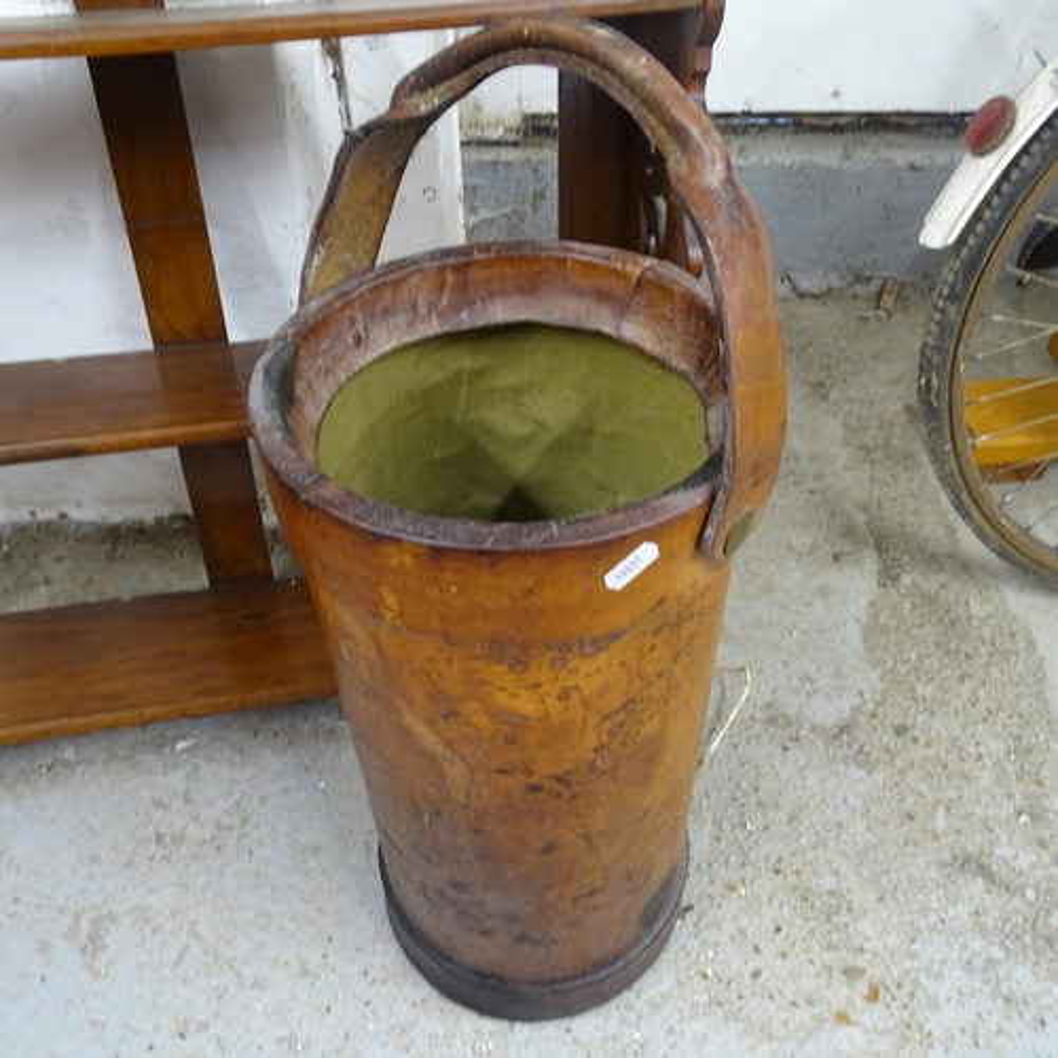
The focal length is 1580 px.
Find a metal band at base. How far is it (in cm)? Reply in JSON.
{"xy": [534, 993], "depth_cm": 126.3}
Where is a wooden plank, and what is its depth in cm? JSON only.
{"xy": [178, 280], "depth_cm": 140.5}
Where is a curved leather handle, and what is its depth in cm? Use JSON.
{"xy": [686, 176], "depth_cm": 94.0}
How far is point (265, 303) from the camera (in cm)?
157.1
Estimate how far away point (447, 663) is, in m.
1.020
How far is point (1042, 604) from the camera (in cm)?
165.6
